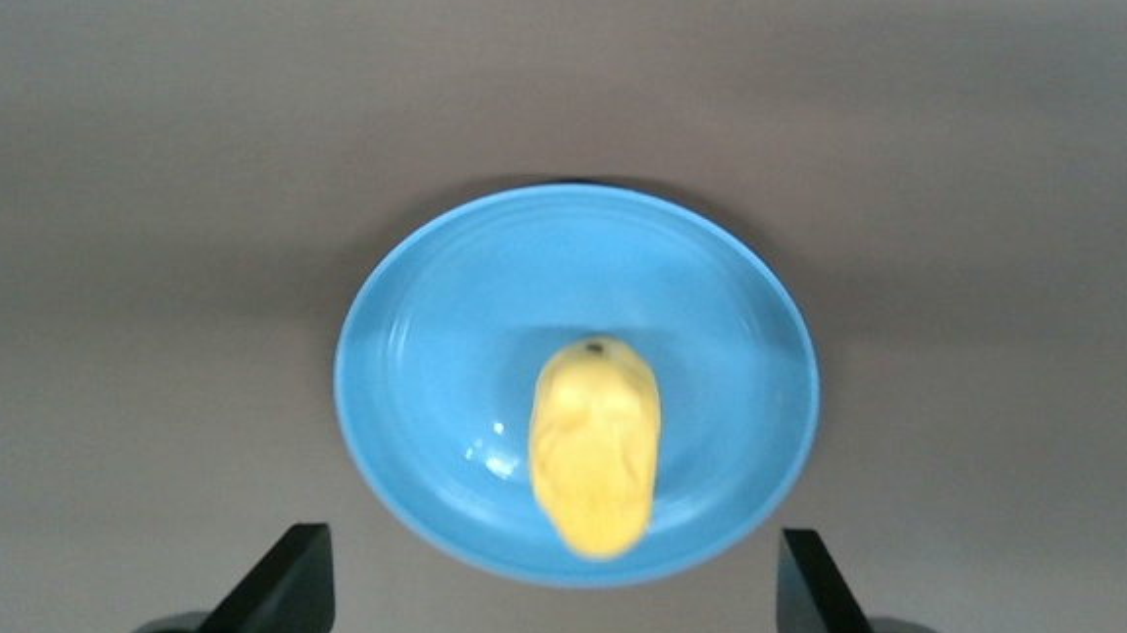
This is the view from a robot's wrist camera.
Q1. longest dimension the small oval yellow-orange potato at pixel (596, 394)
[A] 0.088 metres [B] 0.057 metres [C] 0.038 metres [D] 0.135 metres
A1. [A] 0.088 metres

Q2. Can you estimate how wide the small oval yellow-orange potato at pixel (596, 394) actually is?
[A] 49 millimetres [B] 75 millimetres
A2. [A] 49 millimetres

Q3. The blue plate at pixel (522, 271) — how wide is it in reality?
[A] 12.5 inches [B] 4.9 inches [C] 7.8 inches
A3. [C] 7.8 inches

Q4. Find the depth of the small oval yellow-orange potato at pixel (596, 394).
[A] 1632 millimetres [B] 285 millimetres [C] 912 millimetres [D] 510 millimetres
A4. [B] 285 millimetres

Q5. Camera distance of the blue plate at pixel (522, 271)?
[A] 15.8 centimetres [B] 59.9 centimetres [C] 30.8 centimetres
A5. [C] 30.8 centimetres

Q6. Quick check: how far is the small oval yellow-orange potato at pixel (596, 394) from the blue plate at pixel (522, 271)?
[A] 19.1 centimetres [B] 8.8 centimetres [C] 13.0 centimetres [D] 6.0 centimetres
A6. [D] 6.0 centimetres

